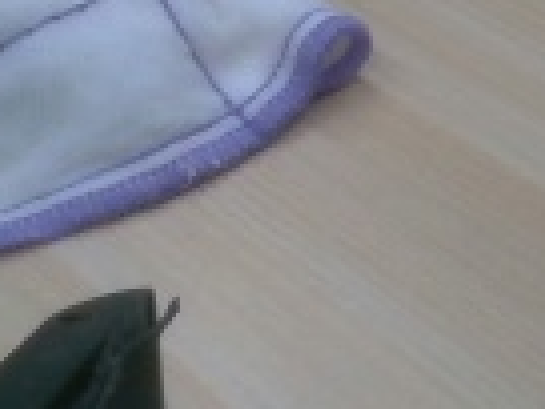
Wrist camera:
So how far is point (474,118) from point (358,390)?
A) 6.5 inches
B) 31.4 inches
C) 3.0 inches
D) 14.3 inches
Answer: C
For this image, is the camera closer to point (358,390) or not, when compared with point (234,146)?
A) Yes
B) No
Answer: A
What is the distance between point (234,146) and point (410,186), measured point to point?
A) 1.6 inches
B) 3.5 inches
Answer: A
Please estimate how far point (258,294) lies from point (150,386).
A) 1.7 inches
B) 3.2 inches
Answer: B
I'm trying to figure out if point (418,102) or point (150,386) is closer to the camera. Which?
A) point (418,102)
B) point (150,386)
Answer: B
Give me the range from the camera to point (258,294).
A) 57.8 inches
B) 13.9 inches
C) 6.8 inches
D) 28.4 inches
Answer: C
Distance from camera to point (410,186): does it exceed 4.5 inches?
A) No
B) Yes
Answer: B
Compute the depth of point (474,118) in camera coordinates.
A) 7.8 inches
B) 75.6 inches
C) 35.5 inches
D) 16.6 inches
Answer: A
